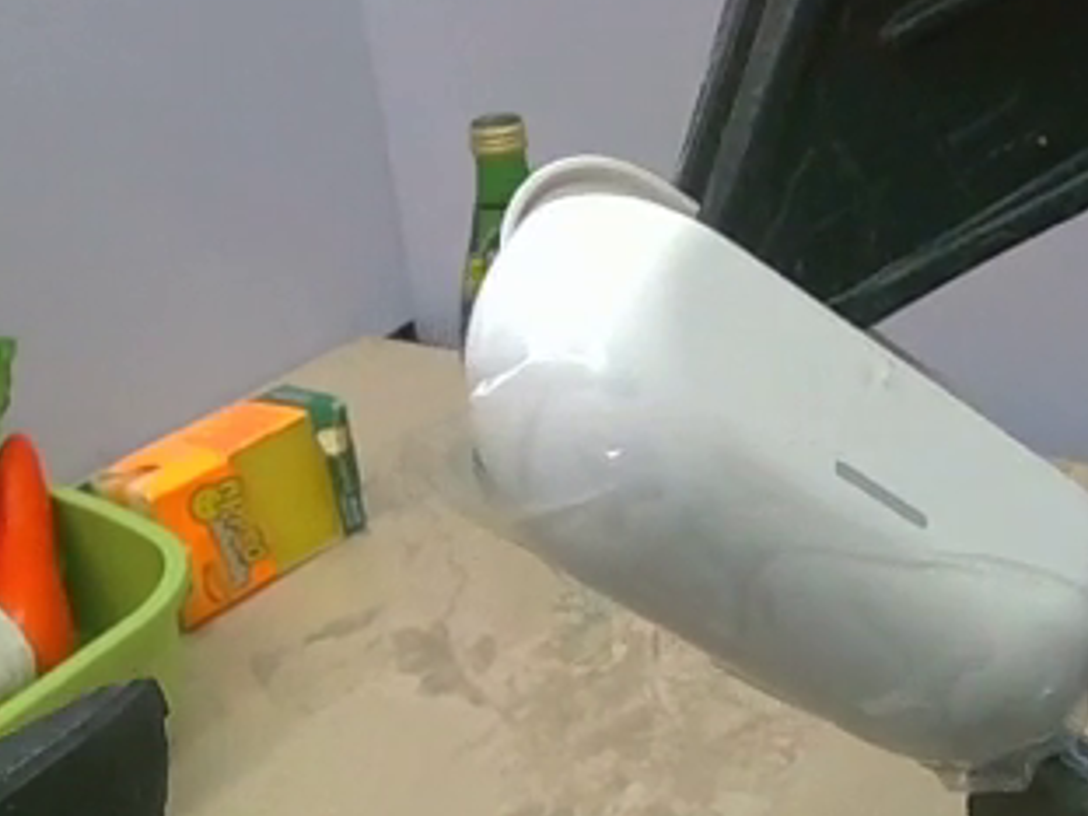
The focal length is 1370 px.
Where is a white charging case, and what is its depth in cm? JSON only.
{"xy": [694, 436], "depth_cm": 10.1}
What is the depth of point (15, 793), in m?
0.112
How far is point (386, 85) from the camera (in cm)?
91.7
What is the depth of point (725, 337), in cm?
10.4
